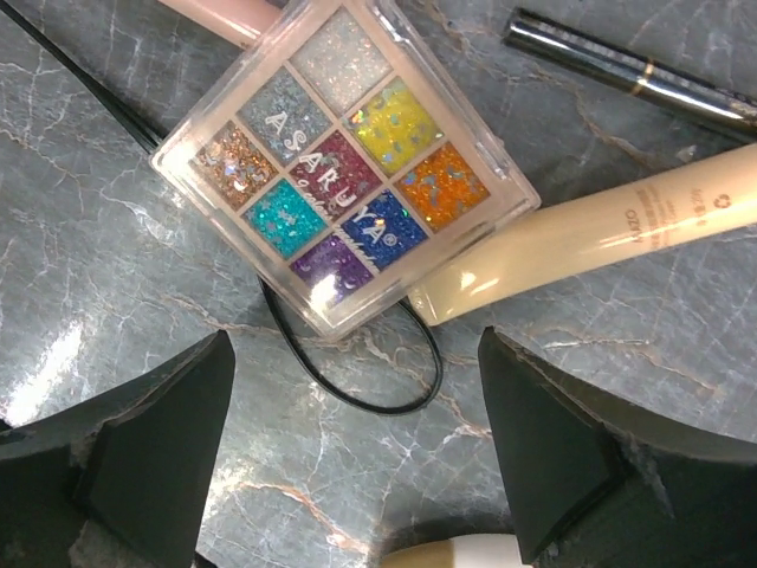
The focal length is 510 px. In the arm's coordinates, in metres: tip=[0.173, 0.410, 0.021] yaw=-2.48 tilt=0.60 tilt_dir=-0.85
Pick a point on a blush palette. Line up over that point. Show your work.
Blush palette: pixel (332, 156)
Where the gripper would land: (357, 329)
Error right in the picture: about -0.005 m
Error up in the picture: about 0.052 m
Picture right, in the arm's axes = (cos(yaw), sin(yaw)) = (cos(-2.48), sin(-2.48)) = (-0.789, -0.614)
Picture up, in the arm's axes = (-sin(yaw), cos(yaw)) = (0.614, -0.789)
Move = error right * picture right + error up * picture up = -0.005 * (-0.789, -0.614) + 0.052 * (0.614, -0.789) = (0.036, -0.038) m
Target = tip + move = (0.173, 0.410) + (0.036, -0.038) = (0.209, 0.372) m
Length of the move = sqrt(0.036^2 + (-0.038)^2) = 0.052 m
Lined up to begin with (within 0.02 m)? 0.052 >= 0.02, so no
